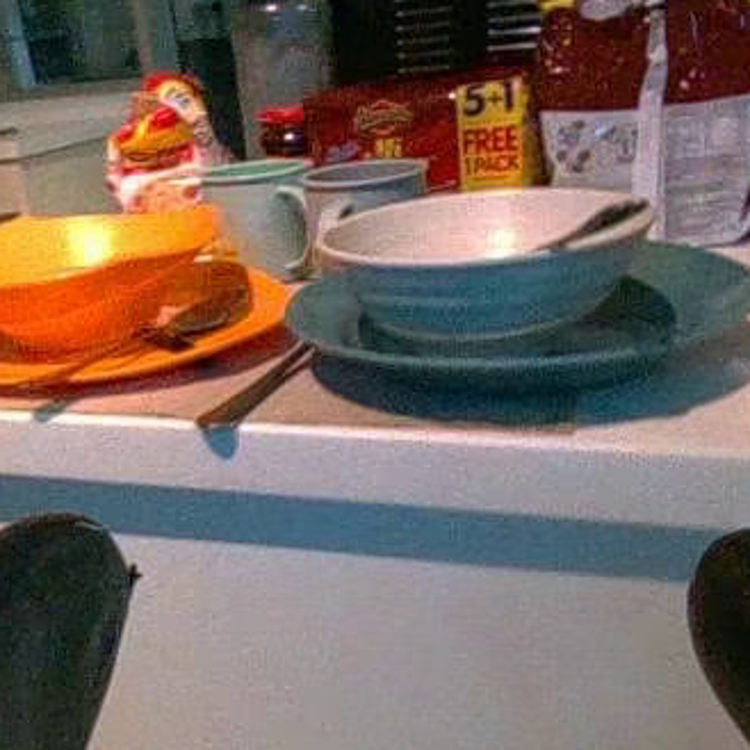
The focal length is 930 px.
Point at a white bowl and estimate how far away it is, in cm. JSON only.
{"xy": [504, 292], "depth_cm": 38.2}
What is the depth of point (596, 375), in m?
0.400
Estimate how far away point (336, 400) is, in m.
0.437
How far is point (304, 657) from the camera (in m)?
0.492
